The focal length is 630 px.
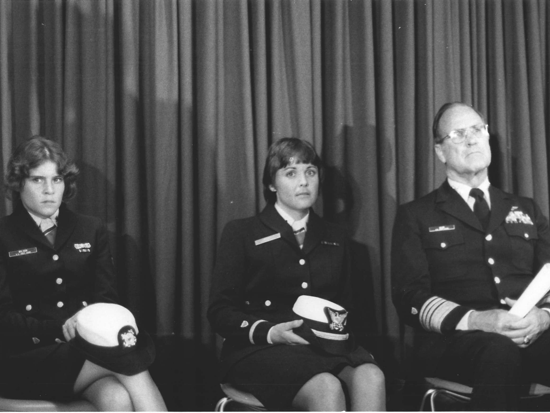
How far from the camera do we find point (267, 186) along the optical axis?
276 centimetres

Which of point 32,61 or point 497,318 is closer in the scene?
point 497,318

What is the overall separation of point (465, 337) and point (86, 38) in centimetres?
211

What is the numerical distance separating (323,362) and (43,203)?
124 centimetres

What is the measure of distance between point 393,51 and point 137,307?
5.72ft

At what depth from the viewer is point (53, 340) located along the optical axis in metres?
2.24

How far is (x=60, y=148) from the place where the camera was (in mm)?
2607

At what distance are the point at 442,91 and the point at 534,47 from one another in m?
0.52

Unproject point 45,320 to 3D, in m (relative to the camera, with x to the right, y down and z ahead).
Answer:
(-0.82, 0.41, 2.26)

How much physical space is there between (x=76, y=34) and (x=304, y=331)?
5.83 ft

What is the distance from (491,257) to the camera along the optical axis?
8.02 feet

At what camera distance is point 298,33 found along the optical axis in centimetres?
299

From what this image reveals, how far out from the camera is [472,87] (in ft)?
10.2

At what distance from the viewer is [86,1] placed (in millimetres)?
2935

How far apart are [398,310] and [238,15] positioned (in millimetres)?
1561

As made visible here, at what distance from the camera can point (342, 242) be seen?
266 cm

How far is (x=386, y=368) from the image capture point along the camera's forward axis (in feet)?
9.61

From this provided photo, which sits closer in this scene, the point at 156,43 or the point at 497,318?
the point at 497,318

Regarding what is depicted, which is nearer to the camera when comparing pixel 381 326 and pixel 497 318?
pixel 497 318

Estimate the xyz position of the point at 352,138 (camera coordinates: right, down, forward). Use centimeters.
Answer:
(38, -33, 304)

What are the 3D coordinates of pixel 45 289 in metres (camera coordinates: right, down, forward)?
(-0.87, 0.31, 2.39)
